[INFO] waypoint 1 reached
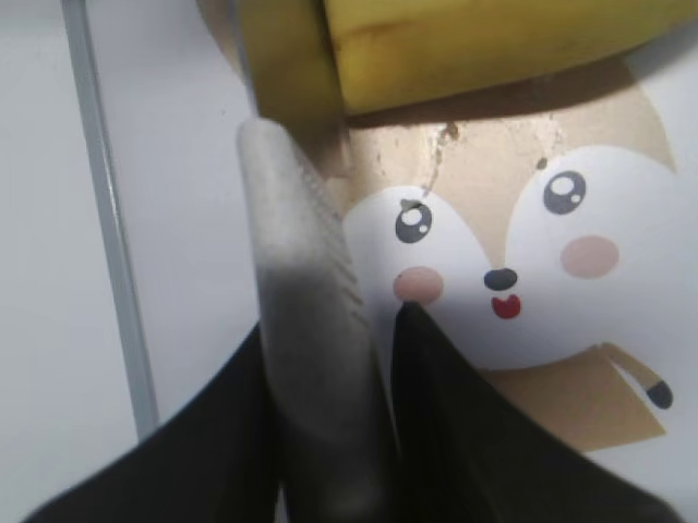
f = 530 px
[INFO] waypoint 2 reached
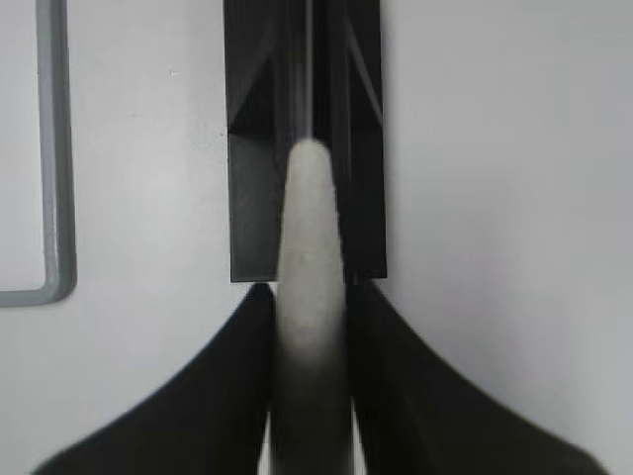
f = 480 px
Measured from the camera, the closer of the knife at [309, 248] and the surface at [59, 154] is the knife at [309, 248].
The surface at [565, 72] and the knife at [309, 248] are 21.5 cm apart.
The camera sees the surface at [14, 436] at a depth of 24.2 cm.
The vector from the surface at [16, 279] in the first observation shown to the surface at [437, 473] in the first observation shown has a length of 16.1 cm.
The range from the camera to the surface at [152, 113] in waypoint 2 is 24.4 cm.
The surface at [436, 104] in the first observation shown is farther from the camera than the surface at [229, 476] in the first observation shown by 7.8 cm.
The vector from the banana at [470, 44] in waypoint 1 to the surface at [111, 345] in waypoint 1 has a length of 14.0 cm.
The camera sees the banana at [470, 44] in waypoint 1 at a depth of 11.0 cm.
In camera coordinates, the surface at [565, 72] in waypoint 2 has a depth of 25.8 cm.
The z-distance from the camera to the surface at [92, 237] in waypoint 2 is 24.3 cm.
